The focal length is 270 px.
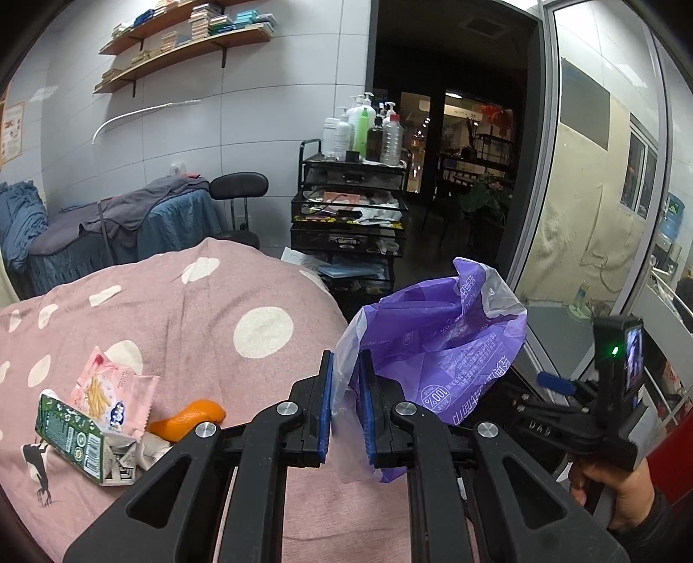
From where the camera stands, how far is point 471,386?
128mm

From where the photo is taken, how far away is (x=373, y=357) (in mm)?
123

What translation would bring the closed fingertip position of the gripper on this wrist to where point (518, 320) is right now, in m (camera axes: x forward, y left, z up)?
(0.012, -0.108, 0.016)

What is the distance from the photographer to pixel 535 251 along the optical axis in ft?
4.29

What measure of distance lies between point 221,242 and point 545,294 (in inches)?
74.57

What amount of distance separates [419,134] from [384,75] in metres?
1.12

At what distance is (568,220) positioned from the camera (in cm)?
118.5

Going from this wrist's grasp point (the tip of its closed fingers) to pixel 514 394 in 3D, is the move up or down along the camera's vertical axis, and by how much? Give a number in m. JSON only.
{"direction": "down", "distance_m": 0.062}

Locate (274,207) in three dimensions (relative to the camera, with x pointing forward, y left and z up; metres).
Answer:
(1.294, 0.377, 0.430)

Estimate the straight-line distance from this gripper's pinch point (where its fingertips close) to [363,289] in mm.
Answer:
682

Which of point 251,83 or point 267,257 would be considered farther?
point 251,83

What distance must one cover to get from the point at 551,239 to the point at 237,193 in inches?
70.67

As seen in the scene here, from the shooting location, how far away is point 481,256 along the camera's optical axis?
2018mm

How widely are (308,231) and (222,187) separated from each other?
2.419 feet

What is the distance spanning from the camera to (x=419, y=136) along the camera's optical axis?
3537 millimetres

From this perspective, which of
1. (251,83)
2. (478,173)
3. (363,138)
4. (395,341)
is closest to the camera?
(395,341)

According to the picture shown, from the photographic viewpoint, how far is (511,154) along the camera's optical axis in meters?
3.35

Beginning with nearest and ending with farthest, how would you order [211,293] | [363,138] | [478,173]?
[211,293], [363,138], [478,173]

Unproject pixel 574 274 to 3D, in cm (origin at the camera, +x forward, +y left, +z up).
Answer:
(138.0, -162.0, 11.5)

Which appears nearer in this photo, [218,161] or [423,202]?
[218,161]

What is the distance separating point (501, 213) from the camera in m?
1.90

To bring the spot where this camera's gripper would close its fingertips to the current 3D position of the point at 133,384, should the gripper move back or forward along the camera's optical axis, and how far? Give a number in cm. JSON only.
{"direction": "forward", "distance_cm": 4.6}

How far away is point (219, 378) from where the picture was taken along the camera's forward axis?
23.6cm

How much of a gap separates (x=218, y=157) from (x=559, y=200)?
1.93m

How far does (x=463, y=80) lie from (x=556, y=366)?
162.24 inches

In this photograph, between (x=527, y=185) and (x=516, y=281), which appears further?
(x=516, y=281)

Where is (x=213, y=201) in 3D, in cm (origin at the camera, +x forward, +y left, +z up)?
(120.4, 69.7, 46.7)
